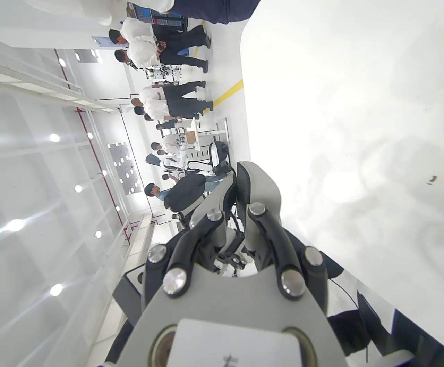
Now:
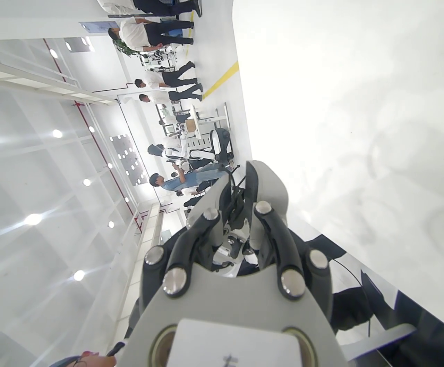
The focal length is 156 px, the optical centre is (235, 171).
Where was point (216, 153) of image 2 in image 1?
[214, 165]
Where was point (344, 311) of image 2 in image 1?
[341, 334]
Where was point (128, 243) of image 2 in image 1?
[113, 256]
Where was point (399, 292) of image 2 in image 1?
[395, 311]
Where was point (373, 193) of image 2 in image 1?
[367, 207]
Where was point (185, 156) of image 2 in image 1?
[182, 166]
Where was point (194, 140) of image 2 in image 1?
[192, 152]
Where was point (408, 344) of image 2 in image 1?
out of view
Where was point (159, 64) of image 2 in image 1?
[164, 78]
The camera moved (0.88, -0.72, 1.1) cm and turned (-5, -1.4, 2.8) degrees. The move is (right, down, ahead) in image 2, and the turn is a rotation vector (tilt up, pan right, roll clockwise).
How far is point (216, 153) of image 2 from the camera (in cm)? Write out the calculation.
Match in image 1: (214, 165)
Lens distortion: small
With the camera's turn undone = (214, 165) rotated by (5, 1.4, -2.8) degrees = (217, 152)
Shift in x = 217 - 216 = 1 px, too small to triangulate
Depth by eye ~ 309.0 cm
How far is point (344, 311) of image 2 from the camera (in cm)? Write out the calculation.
Match in image 1: (341, 334)
Lens distortion: small
With the camera's turn undone = (341, 334) rotated by (5, 1.4, -2.8) degrees = (345, 305)
Shift in y = 305 - 311 = -6 px, too small to triangulate
Depth by eye ~ 76.6 cm
